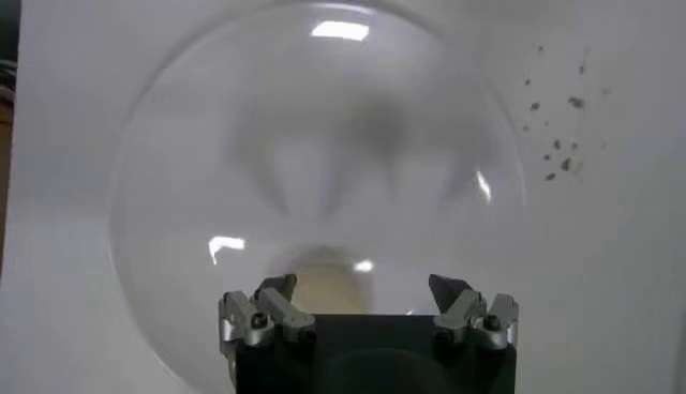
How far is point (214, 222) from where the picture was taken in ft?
0.901

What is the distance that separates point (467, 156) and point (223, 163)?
0.200 m

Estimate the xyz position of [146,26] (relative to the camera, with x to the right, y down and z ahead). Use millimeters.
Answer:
(-149, -128, 259)

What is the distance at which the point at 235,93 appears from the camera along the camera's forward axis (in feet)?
0.858

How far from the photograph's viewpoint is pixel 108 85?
25.8 centimetres

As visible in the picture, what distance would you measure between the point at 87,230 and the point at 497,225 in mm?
332

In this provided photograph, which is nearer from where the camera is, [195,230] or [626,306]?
[195,230]

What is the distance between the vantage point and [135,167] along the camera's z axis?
25.2 centimetres

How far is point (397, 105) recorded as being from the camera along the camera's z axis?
28.5cm

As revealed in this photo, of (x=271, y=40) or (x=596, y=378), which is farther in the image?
(x=596, y=378)

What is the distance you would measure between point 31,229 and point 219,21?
20.9 centimetres

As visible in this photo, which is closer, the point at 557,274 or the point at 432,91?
the point at 432,91

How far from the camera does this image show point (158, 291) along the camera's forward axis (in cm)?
27.1

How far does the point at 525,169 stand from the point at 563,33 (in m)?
0.123

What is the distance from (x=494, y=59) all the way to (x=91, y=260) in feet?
1.193

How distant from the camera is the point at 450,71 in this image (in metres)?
0.278

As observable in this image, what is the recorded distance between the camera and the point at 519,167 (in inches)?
11.87

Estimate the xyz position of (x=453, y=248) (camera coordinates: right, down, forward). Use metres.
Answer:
(0.093, 0.044, 0.305)

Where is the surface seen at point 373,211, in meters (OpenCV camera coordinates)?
(0.022, 0.011, 0.293)

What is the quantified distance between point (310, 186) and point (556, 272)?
0.240m

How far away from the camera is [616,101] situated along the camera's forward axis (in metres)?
0.317
